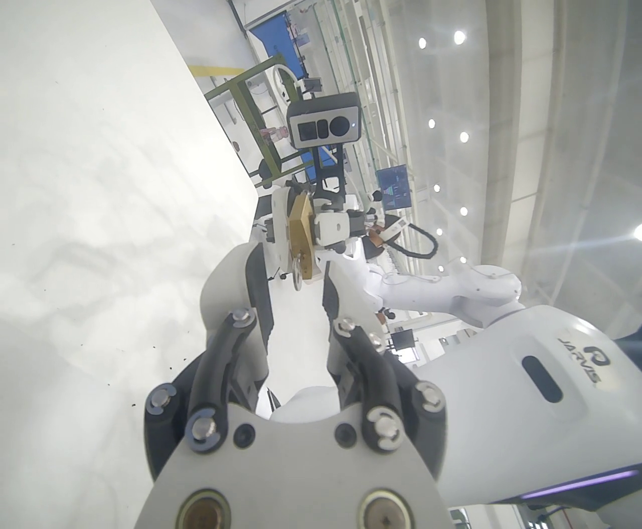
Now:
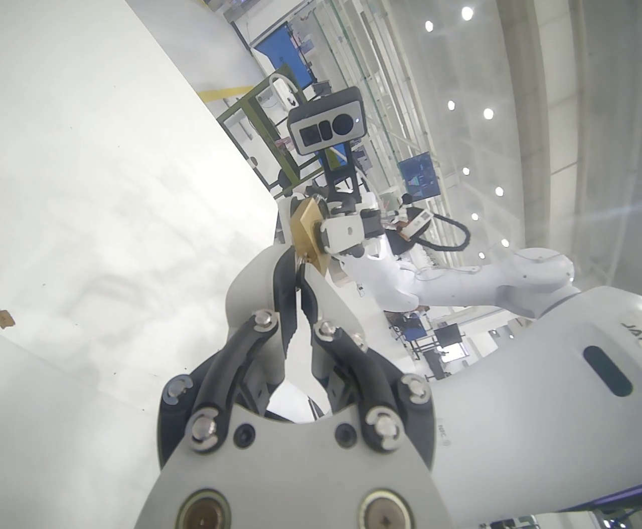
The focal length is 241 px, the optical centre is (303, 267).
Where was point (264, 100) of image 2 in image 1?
[253, 86]
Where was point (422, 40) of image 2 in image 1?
[413, 55]
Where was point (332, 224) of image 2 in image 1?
[324, 218]
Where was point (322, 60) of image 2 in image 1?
[316, 56]
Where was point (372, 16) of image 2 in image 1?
[370, 22]
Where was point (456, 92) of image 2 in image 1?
[438, 112]
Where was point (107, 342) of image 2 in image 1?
[76, 313]
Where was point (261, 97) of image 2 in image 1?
[251, 83]
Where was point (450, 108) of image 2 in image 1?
[430, 126]
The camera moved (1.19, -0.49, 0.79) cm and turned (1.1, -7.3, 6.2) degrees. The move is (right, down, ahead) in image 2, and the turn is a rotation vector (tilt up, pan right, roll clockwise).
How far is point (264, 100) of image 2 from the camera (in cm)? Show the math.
In image 1: (253, 86)
Lens distortion: small
With the camera's turn undone = (253, 86) rotated by (-1.1, 7.3, -6.2) degrees = (267, 102)
Shift in x = 267 − 264 = 3 px, too small to triangulate
Depth by eye ≈ 182.5 cm
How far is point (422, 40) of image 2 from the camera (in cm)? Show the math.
In image 1: (413, 55)
Lens distortion: too large to triangulate
Depth by eye ≈ 367.4 cm
